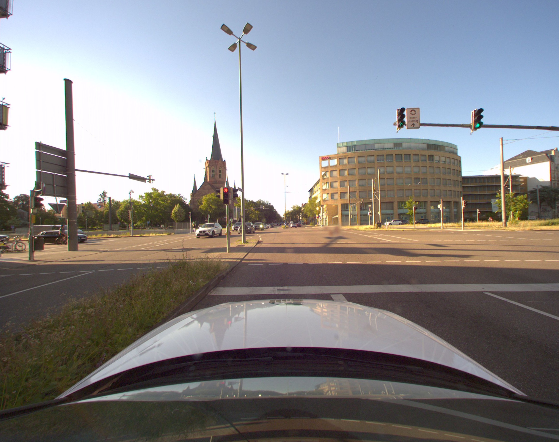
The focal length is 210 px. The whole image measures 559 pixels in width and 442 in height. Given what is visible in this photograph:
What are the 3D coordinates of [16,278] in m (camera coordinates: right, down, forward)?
(-8.93, 1.93, 6.99)

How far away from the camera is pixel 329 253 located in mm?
9394

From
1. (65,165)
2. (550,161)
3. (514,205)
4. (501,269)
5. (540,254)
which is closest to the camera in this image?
(501,269)

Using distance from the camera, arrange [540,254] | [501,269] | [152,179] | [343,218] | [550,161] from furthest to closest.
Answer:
1. [550,161]
2. [343,218]
3. [152,179]
4. [540,254]
5. [501,269]

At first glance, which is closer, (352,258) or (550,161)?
(352,258)

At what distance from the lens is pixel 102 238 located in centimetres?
2718

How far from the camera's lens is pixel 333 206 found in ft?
251

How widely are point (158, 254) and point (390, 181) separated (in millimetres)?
65497

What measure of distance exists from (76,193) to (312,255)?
55.8ft

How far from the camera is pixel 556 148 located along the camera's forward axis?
7563 centimetres

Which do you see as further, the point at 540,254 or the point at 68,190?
the point at 68,190

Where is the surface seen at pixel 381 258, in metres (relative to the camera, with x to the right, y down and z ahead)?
(3.73, 1.45, 7.98)

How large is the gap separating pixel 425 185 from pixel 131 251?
73.6 metres

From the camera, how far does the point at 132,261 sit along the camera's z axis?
9156 millimetres

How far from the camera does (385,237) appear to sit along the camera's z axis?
1640 centimetres

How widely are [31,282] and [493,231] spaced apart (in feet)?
101

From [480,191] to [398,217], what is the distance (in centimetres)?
4213

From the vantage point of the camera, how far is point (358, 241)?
13.8 m

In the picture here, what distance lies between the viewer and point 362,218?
2514 inches

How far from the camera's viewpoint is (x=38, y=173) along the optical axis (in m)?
13.0

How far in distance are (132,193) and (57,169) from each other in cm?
5779

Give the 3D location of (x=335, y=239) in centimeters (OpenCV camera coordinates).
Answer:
(386, 142, 1561)

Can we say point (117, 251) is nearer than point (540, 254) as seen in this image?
No
